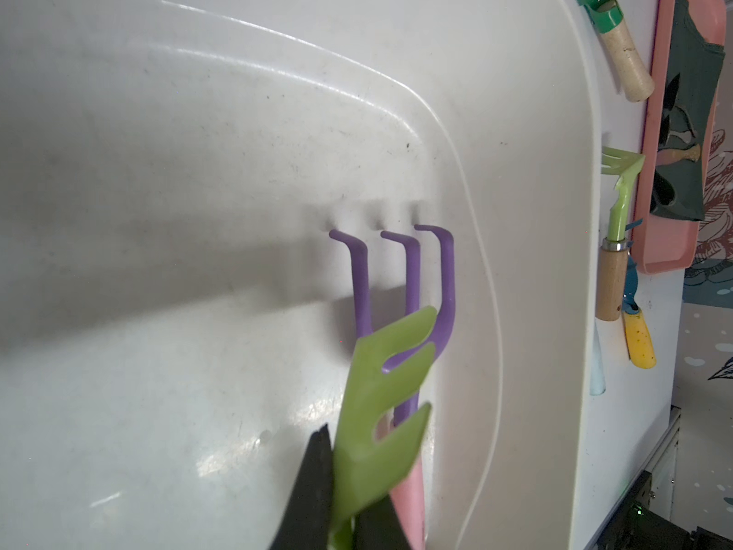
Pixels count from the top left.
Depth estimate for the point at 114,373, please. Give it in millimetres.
Looks like 104 mm.
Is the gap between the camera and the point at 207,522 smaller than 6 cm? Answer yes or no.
no
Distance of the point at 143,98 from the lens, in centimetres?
The depth is 10 cm.
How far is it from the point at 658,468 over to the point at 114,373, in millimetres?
It comes to 893 mm.
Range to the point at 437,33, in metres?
0.12 m from the camera.
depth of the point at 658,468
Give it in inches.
The camera is 25 in from the point at 658,468.
